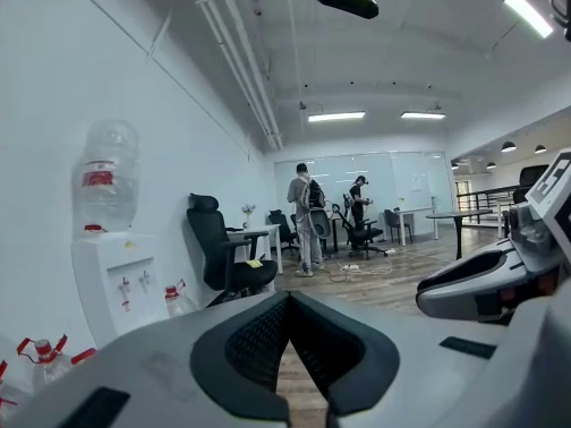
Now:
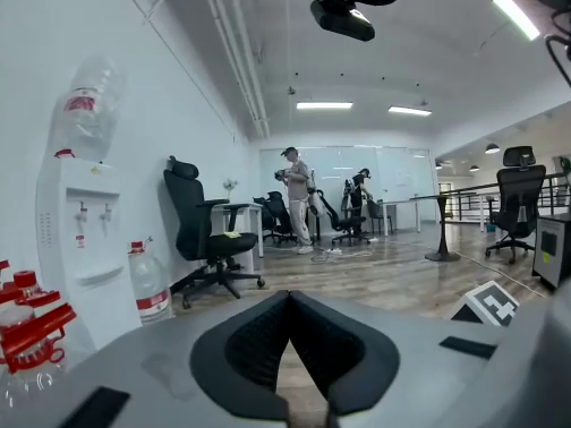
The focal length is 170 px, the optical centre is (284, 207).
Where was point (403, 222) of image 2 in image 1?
[421, 228]
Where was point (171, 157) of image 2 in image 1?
[191, 194]
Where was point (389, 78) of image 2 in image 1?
[400, 83]
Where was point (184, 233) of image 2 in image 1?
[210, 268]
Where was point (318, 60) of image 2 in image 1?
[327, 70]
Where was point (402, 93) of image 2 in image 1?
[415, 97]
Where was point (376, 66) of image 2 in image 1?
[386, 71]
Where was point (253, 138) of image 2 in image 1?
[267, 151]
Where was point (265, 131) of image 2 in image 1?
[278, 145]
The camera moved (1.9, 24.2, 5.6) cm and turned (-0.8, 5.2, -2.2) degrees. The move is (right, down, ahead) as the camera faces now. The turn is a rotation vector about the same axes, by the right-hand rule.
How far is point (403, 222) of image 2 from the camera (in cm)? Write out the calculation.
Match in image 1: (421, 228)
Lens distortion: too large to triangulate
Depth by eye ≈ 412.2 cm
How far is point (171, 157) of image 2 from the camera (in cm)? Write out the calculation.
Match in image 1: (191, 194)
Lens distortion: too large to triangulate
Depth by eye ≈ 119.0 cm
